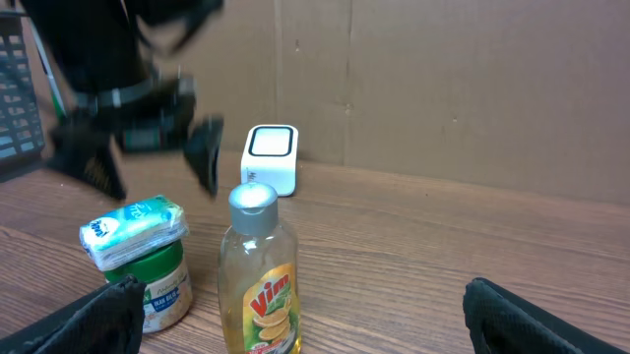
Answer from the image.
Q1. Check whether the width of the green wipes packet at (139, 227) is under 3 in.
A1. Yes.

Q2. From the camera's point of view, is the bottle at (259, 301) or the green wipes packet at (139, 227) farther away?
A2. Looks like the green wipes packet.

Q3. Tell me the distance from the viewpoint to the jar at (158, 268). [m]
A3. About 0.269 m from the camera.

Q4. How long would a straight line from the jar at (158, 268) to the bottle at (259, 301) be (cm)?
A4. It comes to 10.5 cm.

